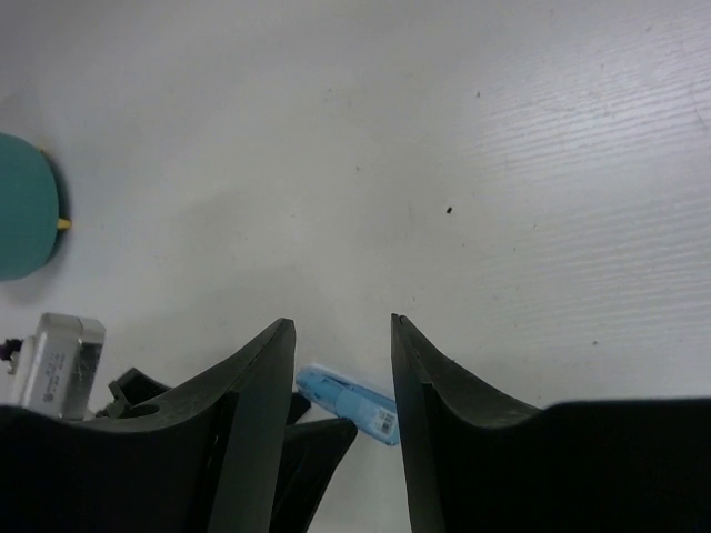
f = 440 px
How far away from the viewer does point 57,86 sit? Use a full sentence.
The range from the camera to point 57,86 is 0.433 metres.
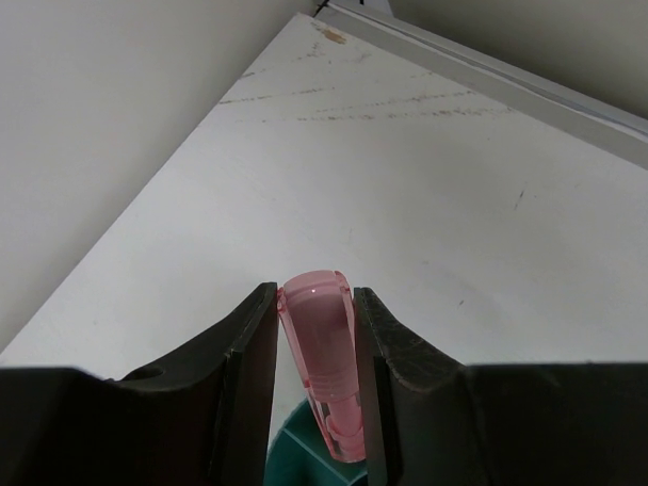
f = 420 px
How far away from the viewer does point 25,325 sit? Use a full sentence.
The range from the camera to point 25,325 is 0.407 metres.
